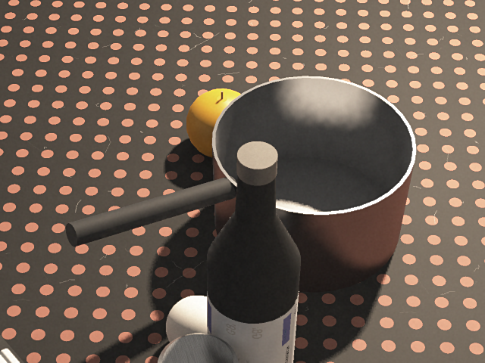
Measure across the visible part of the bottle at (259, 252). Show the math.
Real size: about 7.3 cm
Endpoints: (208, 252), (298, 252)
Size in the image = 298 - 208 = 90 px
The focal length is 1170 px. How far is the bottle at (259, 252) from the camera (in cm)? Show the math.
Depth = focal length * real size / size in the image = 1170 * 7.3 / 90 = 94.9 cm
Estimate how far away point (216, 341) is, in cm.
96.2
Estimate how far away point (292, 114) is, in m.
1.248
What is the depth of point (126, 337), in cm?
111.6
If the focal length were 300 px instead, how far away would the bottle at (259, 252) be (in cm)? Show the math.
Depth = focal length * real size / size in the image = 300 * 7.3 / 90 = 24.3 cm
